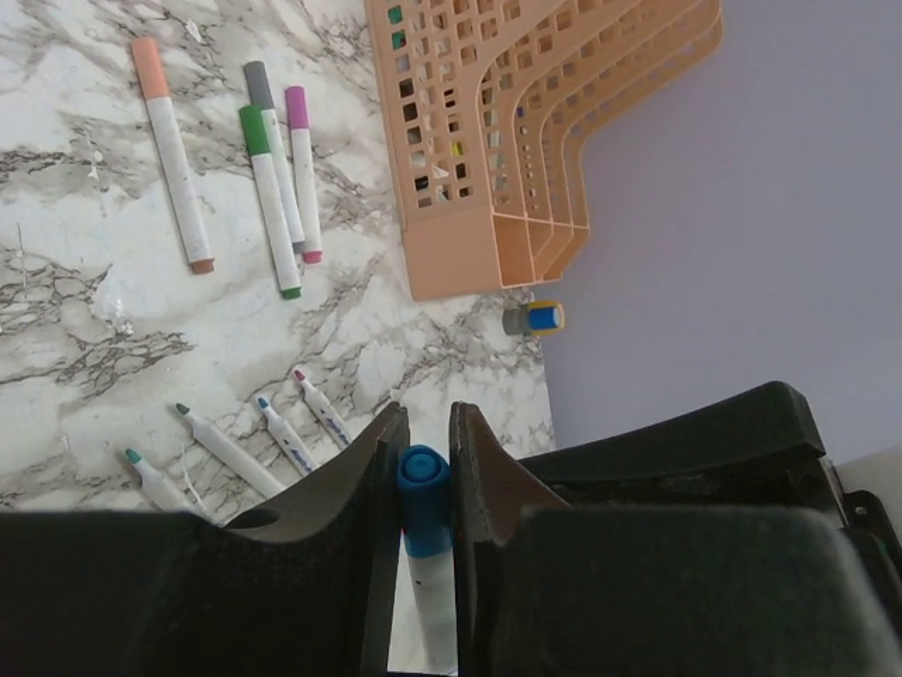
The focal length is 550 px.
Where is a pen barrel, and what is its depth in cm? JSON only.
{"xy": [271, 120], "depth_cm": 35.1}
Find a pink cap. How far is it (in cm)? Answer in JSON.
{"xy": [296, 99], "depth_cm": 37.9}
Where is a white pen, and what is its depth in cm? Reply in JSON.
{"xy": [220, 444], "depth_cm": 30.1}
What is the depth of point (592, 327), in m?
0.780
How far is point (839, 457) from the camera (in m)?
0.666
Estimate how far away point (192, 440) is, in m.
0.295
